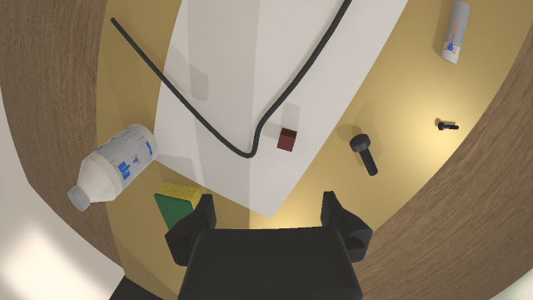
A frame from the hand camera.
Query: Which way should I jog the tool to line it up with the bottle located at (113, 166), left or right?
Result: left
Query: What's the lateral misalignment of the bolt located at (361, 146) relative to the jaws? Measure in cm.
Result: right by 10
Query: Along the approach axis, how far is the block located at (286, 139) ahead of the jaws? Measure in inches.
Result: 4
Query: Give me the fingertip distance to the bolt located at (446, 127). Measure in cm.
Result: 22
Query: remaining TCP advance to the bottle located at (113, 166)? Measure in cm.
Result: 8
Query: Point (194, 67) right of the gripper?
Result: No.
